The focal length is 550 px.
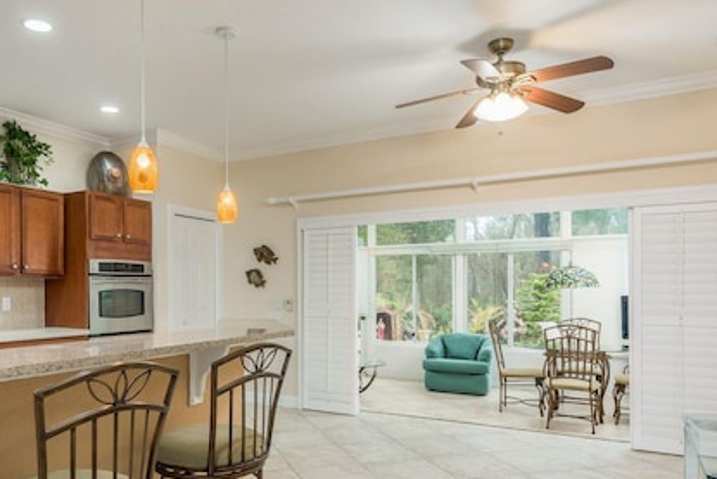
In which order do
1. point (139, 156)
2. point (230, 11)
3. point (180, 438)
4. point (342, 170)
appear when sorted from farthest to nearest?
point (342, 170) → point (230, 11) → point (139, 156) → point (180, 438)

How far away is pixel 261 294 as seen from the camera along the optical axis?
6119mm

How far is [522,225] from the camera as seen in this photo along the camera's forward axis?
8491mm

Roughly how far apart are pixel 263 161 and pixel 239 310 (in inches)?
68.4

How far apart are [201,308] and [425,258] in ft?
13.6

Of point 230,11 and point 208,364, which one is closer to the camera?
point 208,364

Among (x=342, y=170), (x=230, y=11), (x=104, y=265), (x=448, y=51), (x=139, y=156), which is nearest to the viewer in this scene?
(x=139, y=156)

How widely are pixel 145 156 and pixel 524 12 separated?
7.86 feet

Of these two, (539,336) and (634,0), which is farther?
(539,336)

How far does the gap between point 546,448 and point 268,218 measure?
3589mm

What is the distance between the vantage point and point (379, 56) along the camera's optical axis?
3.98 metres

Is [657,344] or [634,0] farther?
[657,344]

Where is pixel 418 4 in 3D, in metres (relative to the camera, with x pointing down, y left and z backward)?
(-1.32, -0.32, -3.31)

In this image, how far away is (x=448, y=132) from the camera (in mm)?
5470

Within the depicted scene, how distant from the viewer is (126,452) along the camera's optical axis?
2112 mm

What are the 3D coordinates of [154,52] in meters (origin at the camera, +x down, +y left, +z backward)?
(-1.26, 1.39, -3.67)

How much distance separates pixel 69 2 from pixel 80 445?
2418 mm

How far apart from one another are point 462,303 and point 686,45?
5.14 metres

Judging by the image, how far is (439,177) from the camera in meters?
5.46

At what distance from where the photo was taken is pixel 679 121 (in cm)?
476

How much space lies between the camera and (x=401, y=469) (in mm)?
4002

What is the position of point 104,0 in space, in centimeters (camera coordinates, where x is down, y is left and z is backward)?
(-132, 141, -299)

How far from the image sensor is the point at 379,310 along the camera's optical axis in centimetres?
898
